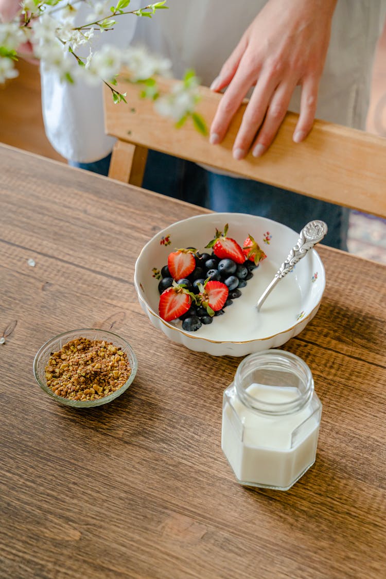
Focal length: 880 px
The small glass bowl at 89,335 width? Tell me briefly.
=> 9.0 cm wide.
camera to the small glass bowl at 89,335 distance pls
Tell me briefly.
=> That's 77.9 cm.
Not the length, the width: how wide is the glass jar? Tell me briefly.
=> Around 7.5 cm across.
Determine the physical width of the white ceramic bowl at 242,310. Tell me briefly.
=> I'd estimate 17.5 cm.
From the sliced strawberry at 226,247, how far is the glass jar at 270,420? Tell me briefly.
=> My estimate is 20.2 cm.
